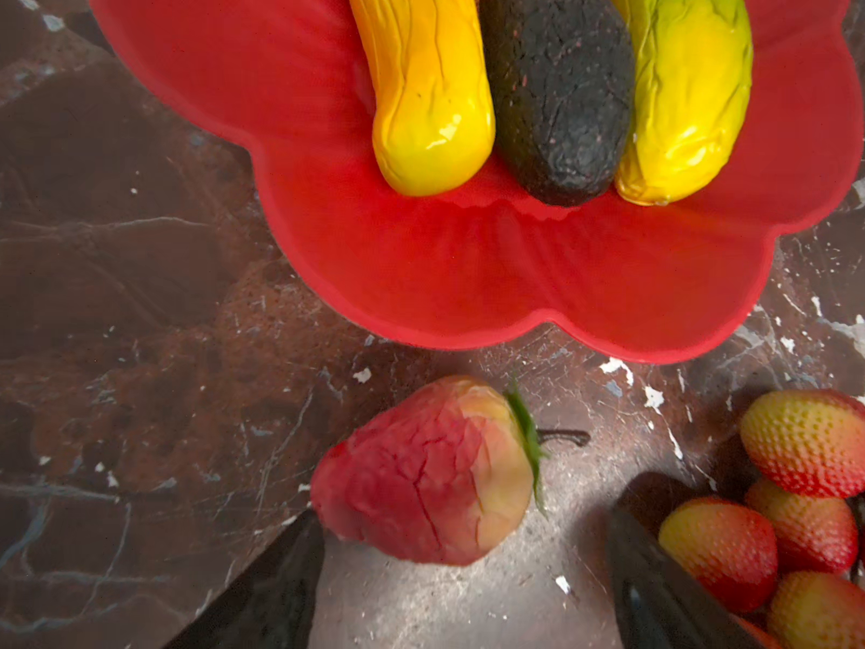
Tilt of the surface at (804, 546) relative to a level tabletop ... 39 deg
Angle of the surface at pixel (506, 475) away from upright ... 71 deg
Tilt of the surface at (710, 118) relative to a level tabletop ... 22 deg
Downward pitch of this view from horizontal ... 81 deg
